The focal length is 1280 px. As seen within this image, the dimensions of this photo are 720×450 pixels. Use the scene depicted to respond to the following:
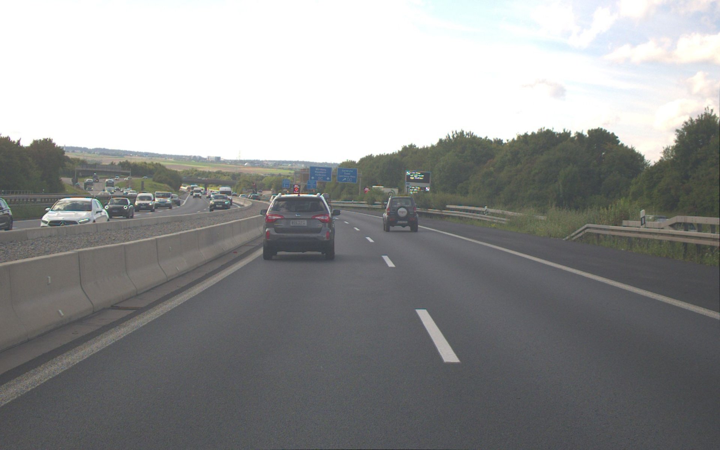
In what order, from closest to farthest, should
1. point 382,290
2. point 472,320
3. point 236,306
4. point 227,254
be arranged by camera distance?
point 472,320
point 236,306
point 382,290
point 227,254

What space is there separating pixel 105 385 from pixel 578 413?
155 inches

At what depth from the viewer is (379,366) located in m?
11.9

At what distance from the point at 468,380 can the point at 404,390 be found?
39.5 inches

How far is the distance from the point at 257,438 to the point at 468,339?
6.35 metres

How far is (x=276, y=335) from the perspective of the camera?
14.4m

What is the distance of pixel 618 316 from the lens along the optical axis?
1712 centimetres

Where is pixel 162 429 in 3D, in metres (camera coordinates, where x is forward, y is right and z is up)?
(8.67, -1.31, -1.40)

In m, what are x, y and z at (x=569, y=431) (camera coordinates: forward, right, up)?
(8.63, 1.42, -1.41)

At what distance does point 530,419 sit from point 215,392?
2.66 m

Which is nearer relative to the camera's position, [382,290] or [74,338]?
[74,338]

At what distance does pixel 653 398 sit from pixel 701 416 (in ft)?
2.86

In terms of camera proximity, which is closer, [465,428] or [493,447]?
[493,447]

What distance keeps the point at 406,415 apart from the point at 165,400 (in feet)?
6.19

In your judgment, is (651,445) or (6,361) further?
(6,361)

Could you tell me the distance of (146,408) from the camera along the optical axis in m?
9.48

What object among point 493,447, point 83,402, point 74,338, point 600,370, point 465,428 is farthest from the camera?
point 74,338

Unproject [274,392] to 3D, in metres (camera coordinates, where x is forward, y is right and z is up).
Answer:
(10.38, -0.67, -1.38)

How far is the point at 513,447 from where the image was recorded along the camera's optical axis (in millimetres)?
7947

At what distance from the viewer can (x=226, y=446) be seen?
26.1 feet

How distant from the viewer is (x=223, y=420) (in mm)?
9008

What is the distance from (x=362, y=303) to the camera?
1929cm

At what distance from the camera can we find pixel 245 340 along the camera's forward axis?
14.1 m
